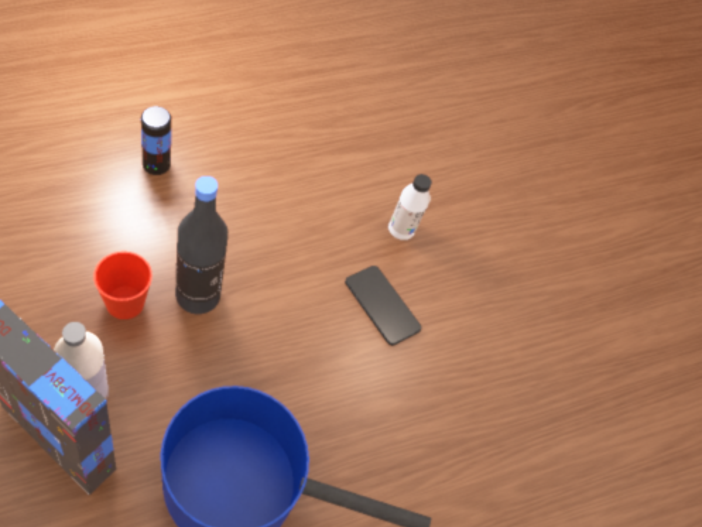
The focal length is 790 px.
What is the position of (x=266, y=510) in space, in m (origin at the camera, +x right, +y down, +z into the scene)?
(-0.122, 0.354, 1.135)

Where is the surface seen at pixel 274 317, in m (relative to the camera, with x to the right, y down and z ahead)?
(-0.127, 0.089, 1.308)

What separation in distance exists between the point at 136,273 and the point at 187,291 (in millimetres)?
96

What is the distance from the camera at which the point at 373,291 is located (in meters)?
1.364

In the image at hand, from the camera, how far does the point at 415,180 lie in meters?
1.339

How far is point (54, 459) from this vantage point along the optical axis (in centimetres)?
110.8

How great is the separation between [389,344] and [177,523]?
0.445 metres

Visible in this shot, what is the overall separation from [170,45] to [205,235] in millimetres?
658

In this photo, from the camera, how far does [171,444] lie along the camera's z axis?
1118 mm

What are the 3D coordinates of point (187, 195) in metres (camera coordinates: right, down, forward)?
(-0.296, -0.123, 1.402)

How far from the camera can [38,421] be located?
39.10 inches

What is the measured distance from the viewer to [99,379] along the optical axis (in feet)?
3.572

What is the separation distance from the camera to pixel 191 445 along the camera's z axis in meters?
1.161

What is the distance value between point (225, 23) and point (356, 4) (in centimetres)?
31.0

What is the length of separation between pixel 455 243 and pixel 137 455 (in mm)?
677

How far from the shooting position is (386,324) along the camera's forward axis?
4.380 ft

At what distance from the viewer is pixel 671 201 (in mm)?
1624
